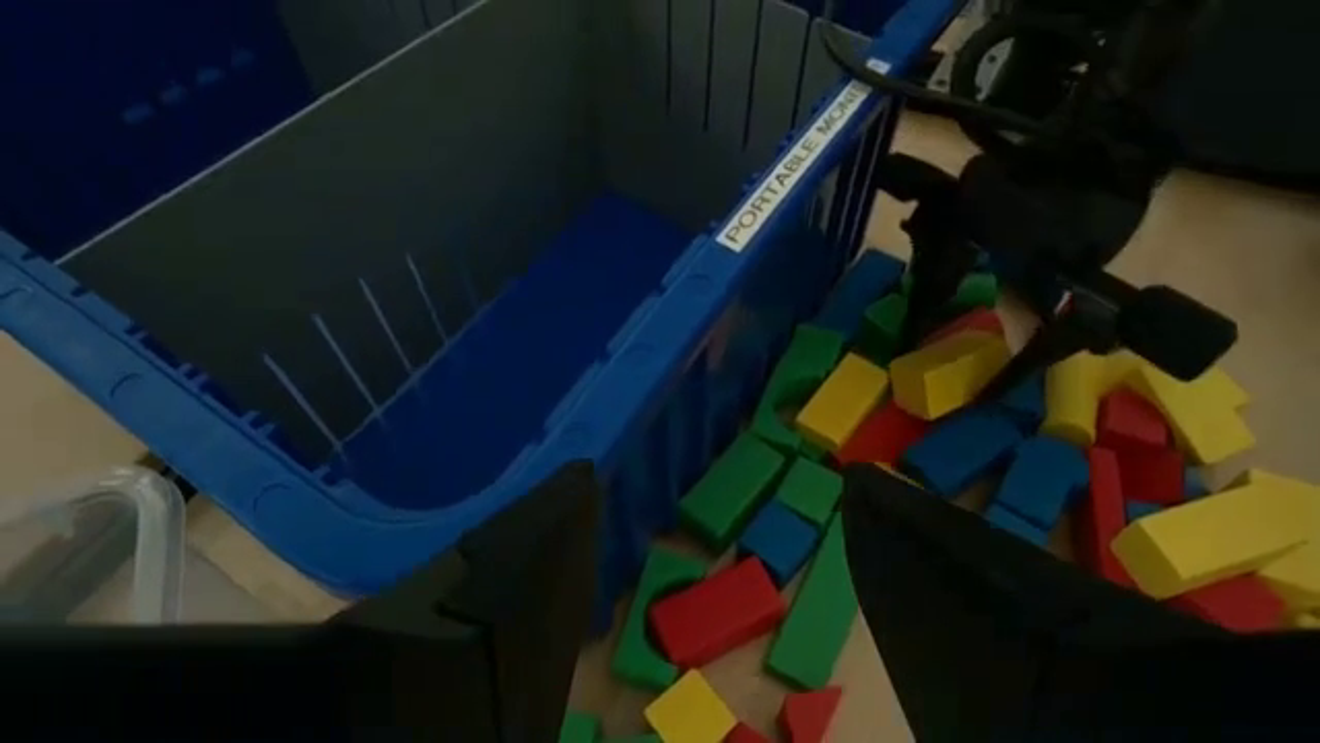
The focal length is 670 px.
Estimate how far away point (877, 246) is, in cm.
50.7
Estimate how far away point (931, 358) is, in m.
0.378
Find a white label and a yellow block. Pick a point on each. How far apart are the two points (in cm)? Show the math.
White label: pixel (753, 213), depth ≈ 22.7 cm
Yellow block: pixel (850, 393), depth ≈ 38.7 cm
Gap across the image ≈ 10.1 cm
Depth gap = 38.7 − 22.7 = 16.0 cm
Distance = √(gap across the image² + depth gap²) = √(10.1² + 16.0²) = 18.9 cm
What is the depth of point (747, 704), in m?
0.322
